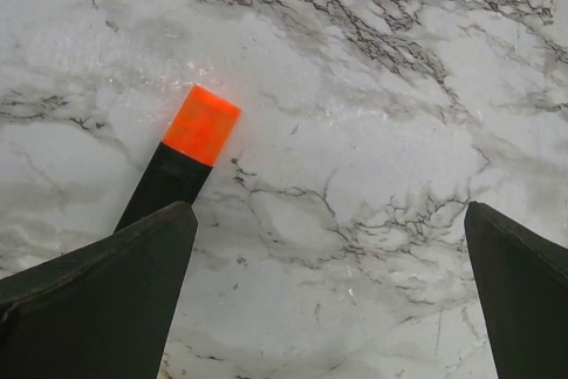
How much further along its pointing direction must the tool tip go to reach the level of the orange-capped marker @ x=178, y=169? I need it in mm. Reply in plain English.
=> The forward offset of the orange-capped marker @ x=178, y=169 from the gripper's fingertips along the gripper's pointing direction is 54 millimetres.
How far is the fingertip position from the orange cap @ x=199, y=130? I need it in mm. Reply in plain English.
=> Straight-line range from the fingertips to the orange cap @ x=199, y=130: 103 millimetres.
Relative to my gripper, is the orange-capped marker @ x=178, y=169 on the left or the right? Reply in plain English.
=> Compared with the jaws, the orange-capped marker @ x=178, y=169 is off to the left.
